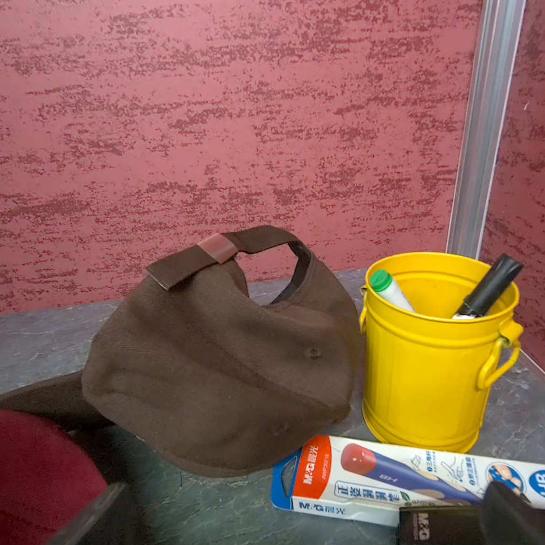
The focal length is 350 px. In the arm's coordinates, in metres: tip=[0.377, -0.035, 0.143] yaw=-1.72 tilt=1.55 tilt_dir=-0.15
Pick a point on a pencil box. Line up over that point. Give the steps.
Pencil box: pixel (405, 474)
Going straight down, the gripper lands: below the image
Offset right in the image ≈ 0.053 m
Offset up in the image ≈ 0.099 m
Image right, in the arm's axes = (cos(yaw), sin(yaw)) = (cos(-1.72), sin(-1.72)) = (-0.149, -0.989)
Image up, in the arm's axes = (-sin(yaw), cos(yaw)) = (0.989, -0.149)
Move = offset right × image right + offset up × image up = 0.053 × (-0.149, -0.989) + 0.099 × (0.989, -0.149) = (0.090, -0.067) m
New position = tip + move = (0.377, -0.035) + (0.090, -0.067) = (0.467, -0.102) m
Distance to move = √(0.090² + (-0.067)²) = 0.112 m
Lined up before the move (within 0.02 m)? 0.112 ≥ 0.02, so no
